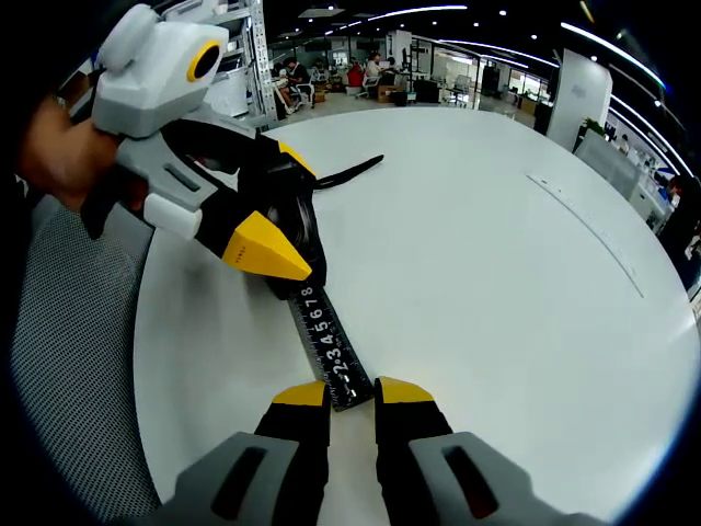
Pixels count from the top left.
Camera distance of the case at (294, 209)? 13.0 centimeters or so.
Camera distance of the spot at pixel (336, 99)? 377.0 centimeters or so.
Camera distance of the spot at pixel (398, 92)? 324.1 centimeters or so.
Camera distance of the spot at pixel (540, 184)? 27.6 centimeters or so.
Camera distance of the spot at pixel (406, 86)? 323.8 centimeters or so.
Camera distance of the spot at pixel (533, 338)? 13.1 centimeters or so.
